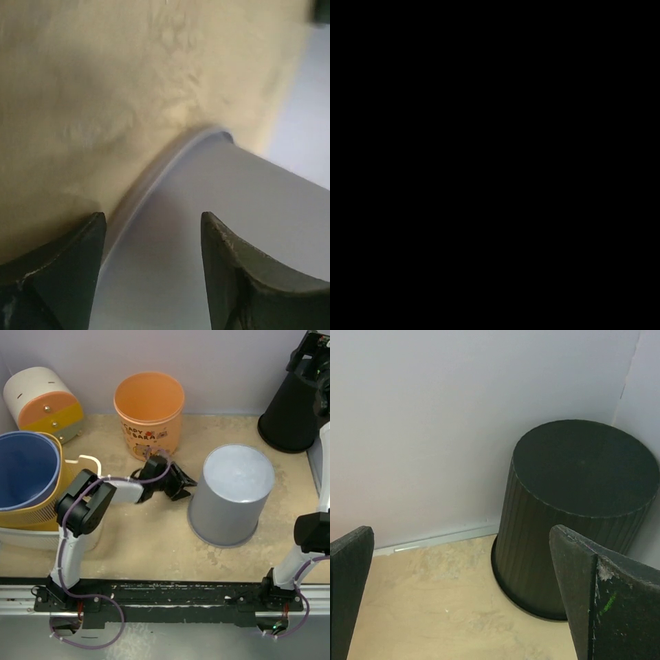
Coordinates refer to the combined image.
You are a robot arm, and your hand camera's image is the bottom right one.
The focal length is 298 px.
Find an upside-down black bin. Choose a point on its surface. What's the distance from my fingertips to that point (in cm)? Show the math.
Where the fingertips would meet: pixel (461, 530), depth ≈ 15.0 cm
Upside-down black bin: pixel (580, 509), depth ≈ 33.7 cm
Ahead = object depth - fingertip depth = 33.7 - 15.0 = 18.7 cm
Right of the fingertips ≈ 13.3 cm
Down from the fingertips ≈ -0.4 cm
Total distance = √(ahead² + right² + down²) = √(18.7² + 13.3² + (-0.4)²) = 23.0 cm
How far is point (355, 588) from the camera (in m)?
0.122
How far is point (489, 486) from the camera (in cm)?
56.0
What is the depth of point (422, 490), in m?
0.544
